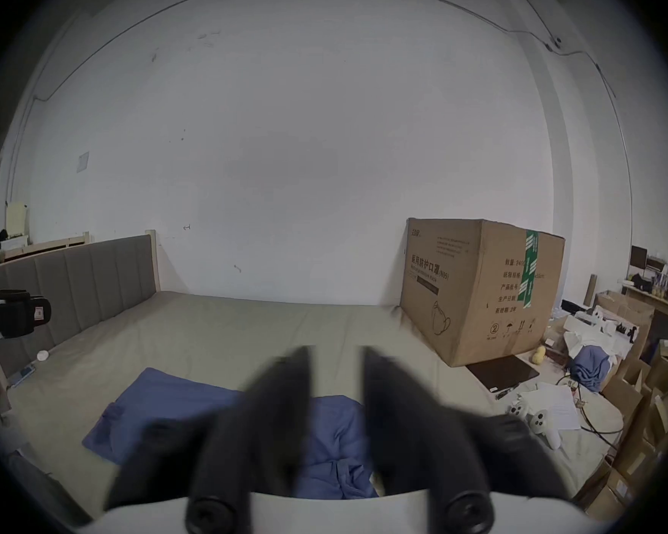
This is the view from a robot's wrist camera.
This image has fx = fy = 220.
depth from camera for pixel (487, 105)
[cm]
About 93.9 centimetres from the camera.
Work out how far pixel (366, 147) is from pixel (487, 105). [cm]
Estimated: 99.5 centimetres.
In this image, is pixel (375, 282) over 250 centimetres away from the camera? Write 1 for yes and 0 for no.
0
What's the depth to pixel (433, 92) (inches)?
About 36.7 inches from the camera.
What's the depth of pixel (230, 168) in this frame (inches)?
Somewhere near 39.5 inches.
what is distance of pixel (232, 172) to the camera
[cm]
Roughly 100.9 centimetres.
